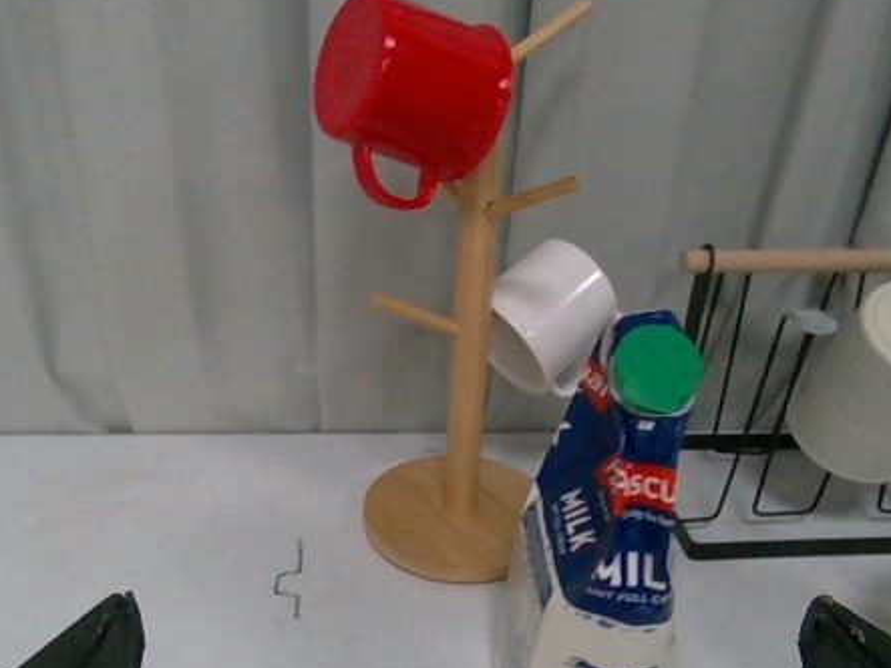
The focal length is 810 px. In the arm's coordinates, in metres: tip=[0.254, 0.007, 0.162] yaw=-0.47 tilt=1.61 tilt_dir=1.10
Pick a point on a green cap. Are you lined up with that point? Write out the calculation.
Green cap: pixel (656, 369)
Going straight down, the gripper lands: below the image
Error right in the image ~ 0.085 m
Error up in the image ~ 0.170 m
Image right, in the arm's axes = (cos(yaw), sin(yaw)) = (cos(-0.47), sin(-0.47)) = (0.892, -0.453)
Image up, in the arm's axes = (-sin(yaw), cos(yaw)) = (0.453, 0.892)
Move = error right * image right + error up * image up = 0.085 * (0.892, -0.453) + 0.170 * (0.453, 0.892) = (0.153, 0.113) m
Target = tip + move = (0.254, 0.007) + (0.153, 0.113) = (0.407, 0.120) m
Distance to move = sqrt(0.153**2 + 0.113**2) = 0.190 m
Lined up (within 0.02 m)? 0.190 >= 0.02, so no
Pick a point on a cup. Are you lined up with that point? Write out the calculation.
Cup: pixel (411, 79)
Going straight down, the gripper lands: below the image
Error right in the image ~ 0.004 m
Error up in the image ~ 0.284 m
Image right, in the arm's axes = (cos(yaw), sin(yaw)) = (cos(-0.47), sin(-0.47)) = (0.892, -0.453)
Image up, in the arm's axes = (-sin(yaw), cos(yaw)) = (0.453, 0.892)
Move = error right * image right + error up * image up = 0.004 * (0.892, -0.453) + 0.284 * (0.453, 0.892) = (0.132, 0.252) m
Target = tip + move = (0.254, 0.007) + (0.132, 0.252) = (0.386, 0.259) m
Distance to move = sqrt(0.132**2 + 0.252**2) = 0.284 m
Lined up (within 0.02 m)? 0.284 >= 0.02, so no
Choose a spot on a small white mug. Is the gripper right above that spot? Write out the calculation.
Small white mug: pixel (889, 385)
Going straight down, the gripper lands: below the image
Error right in the image ~ 0.258 m
Error up in the image ~ 0.295 m
Image right, in the arm's axes = (cos(yaw), sin(yaw)) = (cos(-0.47), sin(-0.47)) = (0.892, -0.453)
Image up, in the arm's axes = (-sin(yaw), cos(yaw)) = (0.453, 0.892)
Move = error right * image right + error up * image up = 0.258 * (0.892, -0.453) + 0.295 * (0.453, 0.892) = (0.364, 0.146) m
Target = tip + move = (0.254, 0.007) + (0.364, 0.146) = (0.618, 0.153) m
Distance to move = sqrt(0.364**2 + 0.146**2) = 0.392 m
Lined up (within 0.02 m)? 0.392 >= 0.02, so no
